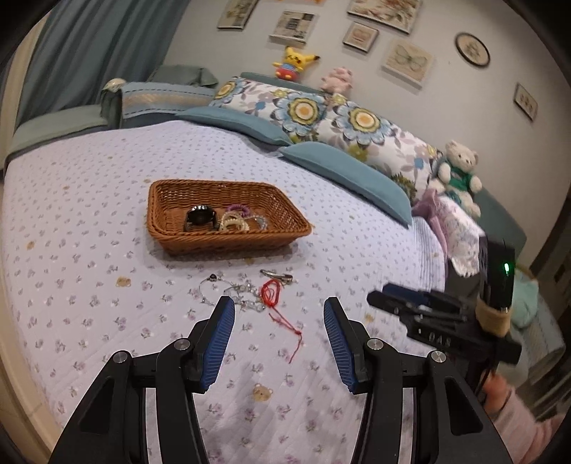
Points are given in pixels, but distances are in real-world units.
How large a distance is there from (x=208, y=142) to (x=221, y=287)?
2.369ft

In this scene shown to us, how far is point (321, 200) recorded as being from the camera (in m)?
0.721

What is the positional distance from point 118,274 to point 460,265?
0.796 metres

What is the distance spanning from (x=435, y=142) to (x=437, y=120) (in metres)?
0.150

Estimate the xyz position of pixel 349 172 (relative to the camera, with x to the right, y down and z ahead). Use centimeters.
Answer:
(28.5, -29.8, 85.2)

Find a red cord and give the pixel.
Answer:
[271, 292]

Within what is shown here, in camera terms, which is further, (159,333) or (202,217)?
(202,217)

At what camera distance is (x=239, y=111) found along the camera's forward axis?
3.379ft

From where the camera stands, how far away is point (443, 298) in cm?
19.6

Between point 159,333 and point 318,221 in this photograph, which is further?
point 318,221

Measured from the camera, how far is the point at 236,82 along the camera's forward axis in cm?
112.0

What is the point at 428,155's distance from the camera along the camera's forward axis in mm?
872

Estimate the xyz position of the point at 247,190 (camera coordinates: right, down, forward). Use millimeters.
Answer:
(-76, -122, 485)

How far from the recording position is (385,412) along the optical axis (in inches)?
1.77

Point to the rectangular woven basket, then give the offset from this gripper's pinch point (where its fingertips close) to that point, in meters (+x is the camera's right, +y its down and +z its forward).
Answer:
[228, 242], offset (-0.082, -0.037, 0.211)

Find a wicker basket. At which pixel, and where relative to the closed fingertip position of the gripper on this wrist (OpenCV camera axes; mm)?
[168,233], offset (-154, -49, 143)

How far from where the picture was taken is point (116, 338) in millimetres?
179

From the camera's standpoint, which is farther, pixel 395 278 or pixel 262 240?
pixel 395 278

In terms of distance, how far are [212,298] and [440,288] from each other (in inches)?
23.30

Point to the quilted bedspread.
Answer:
[89, 200]

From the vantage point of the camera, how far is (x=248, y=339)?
0.256 meters

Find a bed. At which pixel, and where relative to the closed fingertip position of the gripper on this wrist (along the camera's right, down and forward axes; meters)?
(106, 200), offset (-0.365, -0.126, 0.219)
